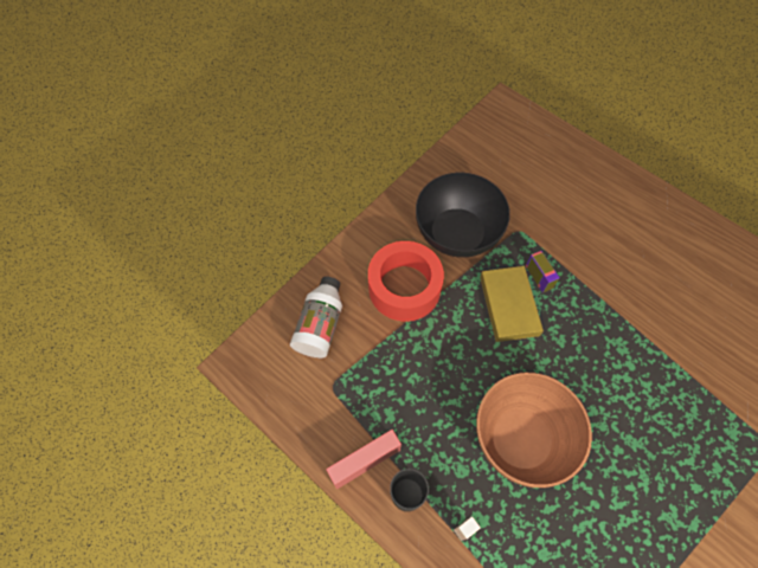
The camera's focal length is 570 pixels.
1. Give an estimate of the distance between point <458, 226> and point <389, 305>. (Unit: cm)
approximately 19.6 cm
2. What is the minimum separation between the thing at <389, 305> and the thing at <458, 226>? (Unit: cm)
approximately 0.7 cm
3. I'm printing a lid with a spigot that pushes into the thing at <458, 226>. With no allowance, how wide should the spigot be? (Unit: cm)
approximately 14.0 cm
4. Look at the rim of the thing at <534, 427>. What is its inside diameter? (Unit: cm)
approximately 13.7 cm
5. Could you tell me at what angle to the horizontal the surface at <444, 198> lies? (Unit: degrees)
approximately 53°
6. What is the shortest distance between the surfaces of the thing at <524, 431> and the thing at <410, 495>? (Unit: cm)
approximately 7.9 cm
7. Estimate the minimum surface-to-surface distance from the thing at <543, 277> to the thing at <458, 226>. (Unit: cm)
approximately 5.2 cm
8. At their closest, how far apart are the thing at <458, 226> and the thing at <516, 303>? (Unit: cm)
approximately 2.6 cm
